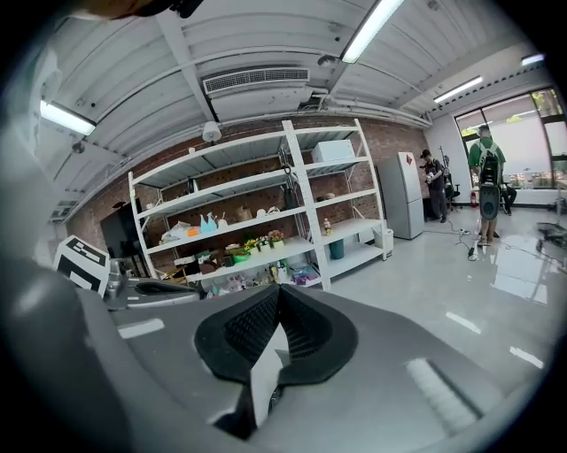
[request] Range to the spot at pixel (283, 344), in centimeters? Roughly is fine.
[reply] approx. 83 centimeters
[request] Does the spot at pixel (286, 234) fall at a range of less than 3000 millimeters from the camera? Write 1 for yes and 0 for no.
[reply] 1
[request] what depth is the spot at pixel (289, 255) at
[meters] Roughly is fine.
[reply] approx. 1.27 meters
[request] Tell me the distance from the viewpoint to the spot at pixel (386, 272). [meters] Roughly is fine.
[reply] approx. 1.27 meters
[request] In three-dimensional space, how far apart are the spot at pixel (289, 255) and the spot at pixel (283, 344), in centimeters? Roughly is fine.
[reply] approx. 78 centimeters
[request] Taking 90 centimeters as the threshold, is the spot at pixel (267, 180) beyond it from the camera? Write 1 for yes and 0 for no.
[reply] 1
